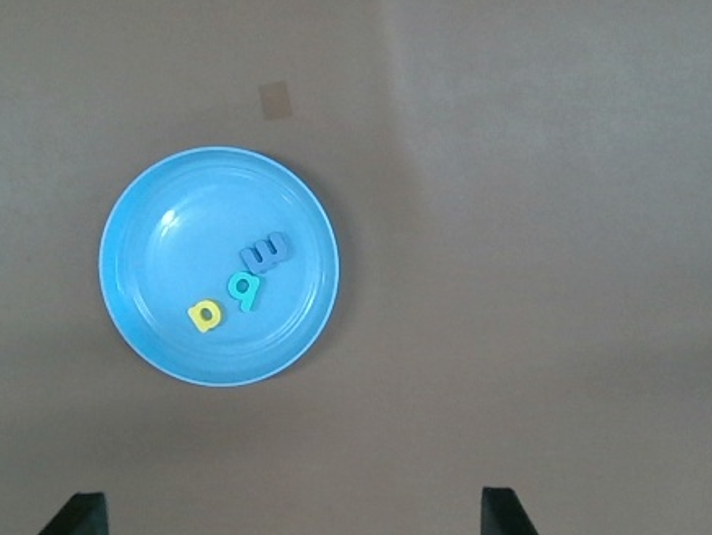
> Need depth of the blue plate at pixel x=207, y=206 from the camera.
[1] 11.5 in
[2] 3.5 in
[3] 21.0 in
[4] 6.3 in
[3] 21.0 in
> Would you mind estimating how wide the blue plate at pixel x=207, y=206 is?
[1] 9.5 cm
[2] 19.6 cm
[2] 19.6 cm
